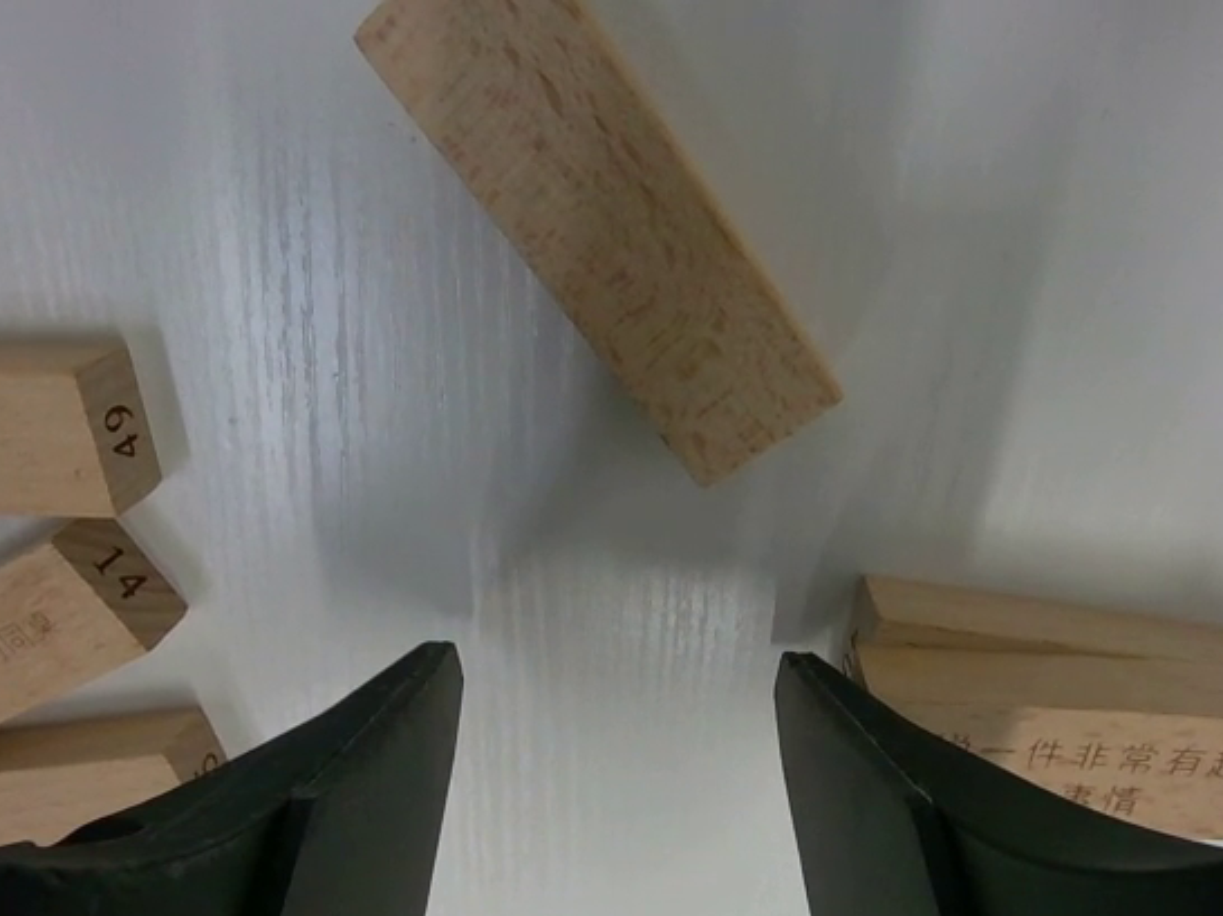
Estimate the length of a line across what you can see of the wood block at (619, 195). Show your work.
True size ≈ 2.4 cm
Edges: (531, 262), (679, 150)
Size in the image = √((679 - 531)² + (262 - 150)²) = 186 px
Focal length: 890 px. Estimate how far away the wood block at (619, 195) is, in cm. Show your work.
Depth = focal length × true size / size in the image = 890 × 2.4 / 186 = 11.5 cm
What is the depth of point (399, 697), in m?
0.118
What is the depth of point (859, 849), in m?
0.096
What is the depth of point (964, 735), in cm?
13.2
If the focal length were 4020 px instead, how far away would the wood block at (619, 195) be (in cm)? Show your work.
Depth = focal length × true size / size in the image = 4020 × 2.4 / 186 = 51.9 cm
